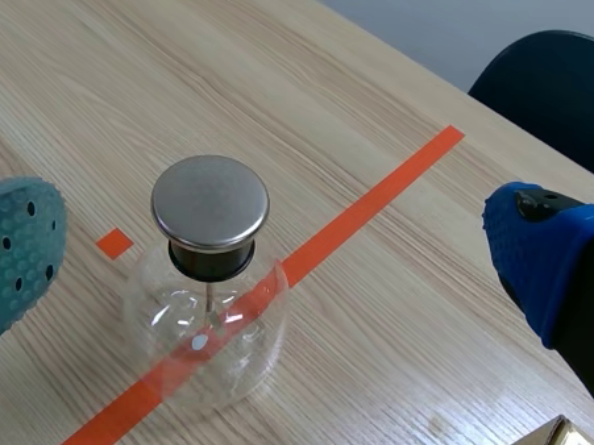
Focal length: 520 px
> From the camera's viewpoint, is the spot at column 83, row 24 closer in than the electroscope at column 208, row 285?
no
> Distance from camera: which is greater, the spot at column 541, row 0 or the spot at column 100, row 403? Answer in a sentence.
That would be the spot at column 541, row 0.
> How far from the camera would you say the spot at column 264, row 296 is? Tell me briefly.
Roughly 29.9 cm from the viewpoint.
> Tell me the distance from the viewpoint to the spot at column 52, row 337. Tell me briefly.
Around 33.3 cm.
